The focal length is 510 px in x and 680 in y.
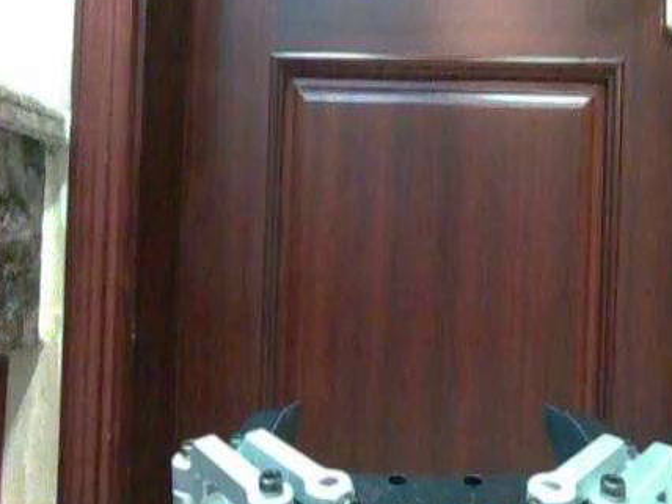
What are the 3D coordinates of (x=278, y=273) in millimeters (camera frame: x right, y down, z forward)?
(-72, 22, 681)

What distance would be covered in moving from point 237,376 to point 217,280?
9.8 centimetres

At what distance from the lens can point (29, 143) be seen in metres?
0.590

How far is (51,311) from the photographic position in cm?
61.7

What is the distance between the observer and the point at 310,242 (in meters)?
0.674

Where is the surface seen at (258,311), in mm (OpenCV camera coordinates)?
(-99, 58, 685)

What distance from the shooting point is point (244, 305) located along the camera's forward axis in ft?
2.260

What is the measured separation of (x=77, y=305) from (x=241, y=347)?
18.9 centimetres

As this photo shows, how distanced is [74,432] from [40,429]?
54mm

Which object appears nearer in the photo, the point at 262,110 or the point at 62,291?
the point at 62,291

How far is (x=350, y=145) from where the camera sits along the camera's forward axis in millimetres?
662

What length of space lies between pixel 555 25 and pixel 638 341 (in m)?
0.307

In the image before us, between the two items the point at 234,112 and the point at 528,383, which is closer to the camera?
the point at 528,383

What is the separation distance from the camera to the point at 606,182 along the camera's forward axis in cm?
58.9

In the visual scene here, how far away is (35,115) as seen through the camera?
22.14 inches

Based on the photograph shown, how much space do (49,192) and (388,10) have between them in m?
0.428

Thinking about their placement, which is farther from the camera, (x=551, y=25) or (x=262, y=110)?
(x=262, y=110)

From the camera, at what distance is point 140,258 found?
617 millimetres

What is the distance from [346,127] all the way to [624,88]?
34.6 cm

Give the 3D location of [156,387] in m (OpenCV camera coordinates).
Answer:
(-0.213, 0.122, 0.644)

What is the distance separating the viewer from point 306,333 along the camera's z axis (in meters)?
0.674
